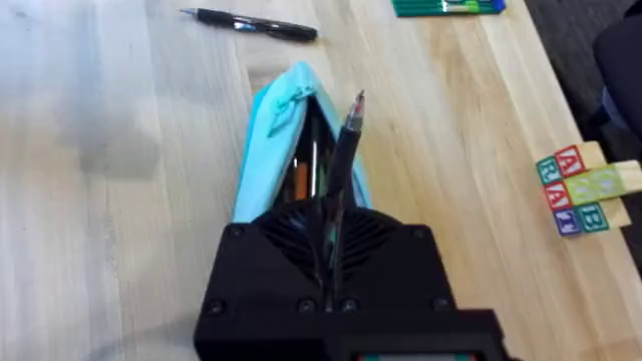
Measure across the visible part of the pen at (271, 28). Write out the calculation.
Real span ≈ 13.6 cm
Endpoints: (190, 14), (316, 36)
Span in the image = √((316 − 190)² + (36 − 14)²) = 128 px
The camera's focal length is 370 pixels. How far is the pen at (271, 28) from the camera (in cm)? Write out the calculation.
Depth = focal length × real span ÷ span in the image = 370 × 13.6 ÷ 128 = 39.3 cm
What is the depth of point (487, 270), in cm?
38.6
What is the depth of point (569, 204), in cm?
40.7
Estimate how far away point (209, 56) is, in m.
0.380
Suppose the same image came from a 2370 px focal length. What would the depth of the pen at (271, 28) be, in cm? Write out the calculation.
Depth = focal length × real span ÷ span in the image = 2370 × 13.6 ÷ 128 = 251.8 cm
